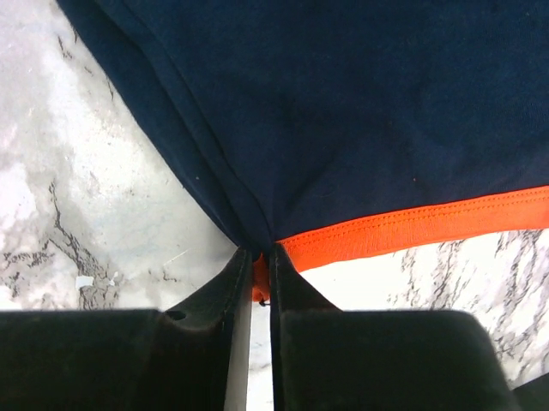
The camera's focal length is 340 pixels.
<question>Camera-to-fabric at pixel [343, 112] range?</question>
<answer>about 13.4 centimetres</answer>
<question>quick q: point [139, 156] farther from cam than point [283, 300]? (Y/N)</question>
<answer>Y</answer>
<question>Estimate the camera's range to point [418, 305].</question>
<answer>about 18.5 centimetres</answer>
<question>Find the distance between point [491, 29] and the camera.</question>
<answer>about 12.9 centimetres</answer>
